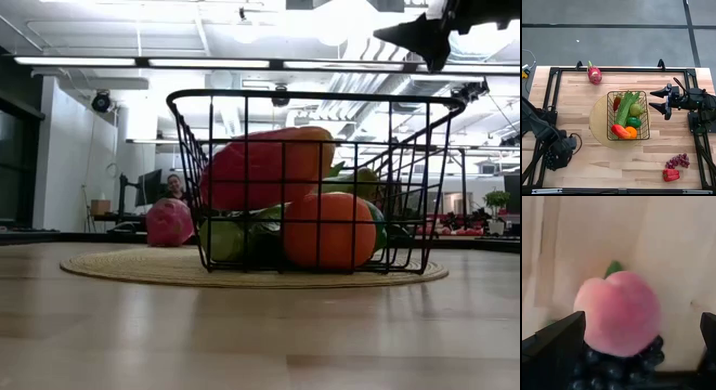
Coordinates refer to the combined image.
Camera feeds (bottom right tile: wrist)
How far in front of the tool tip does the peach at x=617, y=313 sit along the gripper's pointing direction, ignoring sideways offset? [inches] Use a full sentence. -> In the pointing direction, the distance still to close between the jaws and the peach at x=617, y=313 is 2.0 inches.
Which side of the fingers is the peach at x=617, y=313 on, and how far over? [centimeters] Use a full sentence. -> Centering the tool tip on the peach at x=617, y=313 calls for a sideways translation of 2.2 centimeters to the left.
